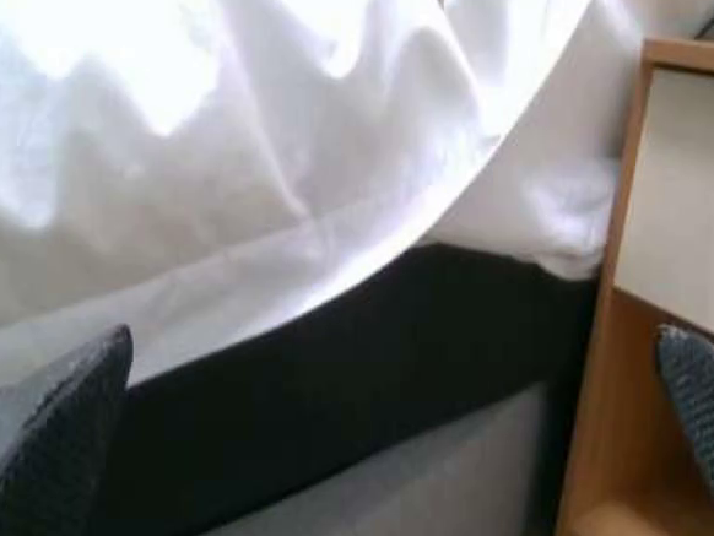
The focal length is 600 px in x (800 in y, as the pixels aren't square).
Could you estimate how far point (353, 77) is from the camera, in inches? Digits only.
11.4

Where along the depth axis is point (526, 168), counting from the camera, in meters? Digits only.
0.467

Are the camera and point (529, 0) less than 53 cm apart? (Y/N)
Y

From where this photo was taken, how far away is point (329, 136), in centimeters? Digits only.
29.4

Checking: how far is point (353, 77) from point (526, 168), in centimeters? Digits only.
22.2

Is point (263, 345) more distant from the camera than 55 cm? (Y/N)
N

